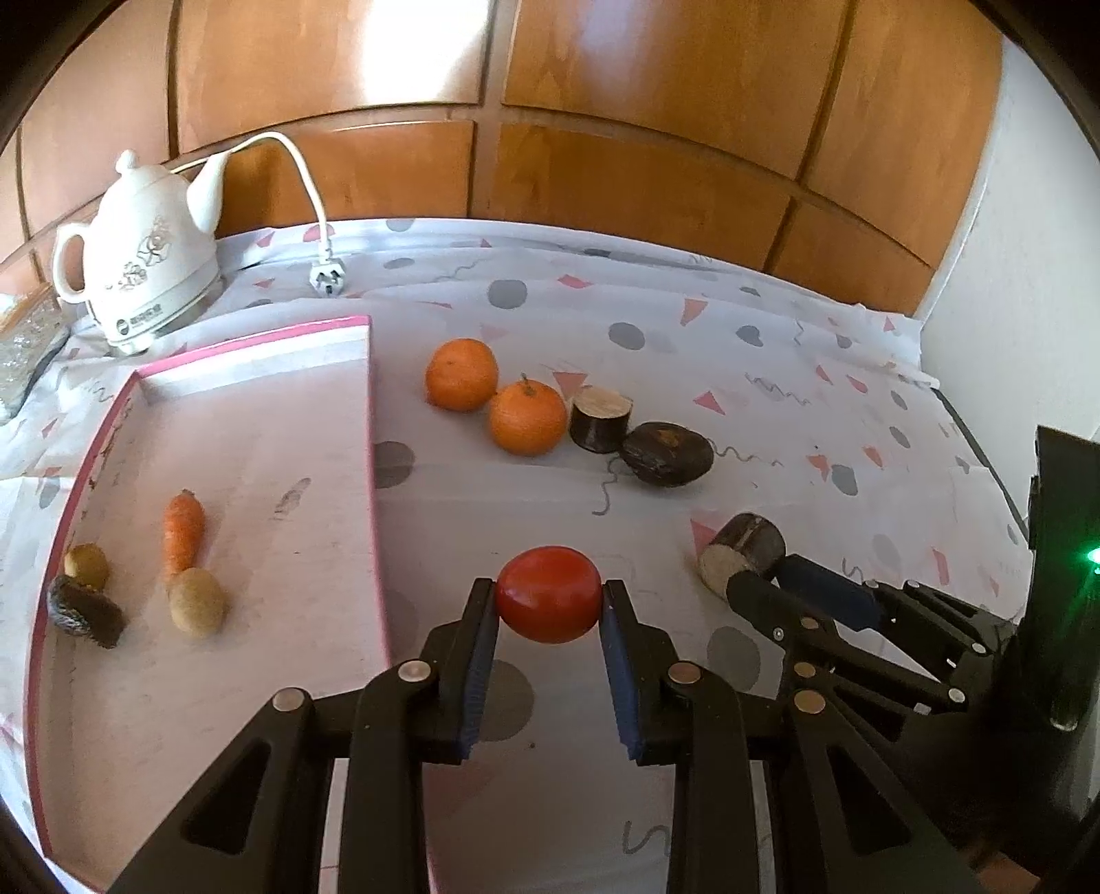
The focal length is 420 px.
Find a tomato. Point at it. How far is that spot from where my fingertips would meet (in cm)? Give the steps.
Where the fingertips would meet: pixel (544, 589), depth ≈ 13.1 cm
Tomato: pixel (548, 591), depth ≈ 11.0 cm
Forward = object depth − fingertip depth = 11.0 − 13.1 = -2.1 cm
Right of the fingertips ≈ 0.1 cm
Down from the fingertips ≈ -0.5 cm
Straight-line distance = √(forward² + right² + down²) = √((-2.1)² + 0.1² + (-0.5)²) = 2.2 cm
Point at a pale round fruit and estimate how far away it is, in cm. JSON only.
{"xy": [196, 597], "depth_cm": 11.6}
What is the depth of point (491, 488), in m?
0.20
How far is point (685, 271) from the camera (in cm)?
43.4
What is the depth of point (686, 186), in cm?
38.3
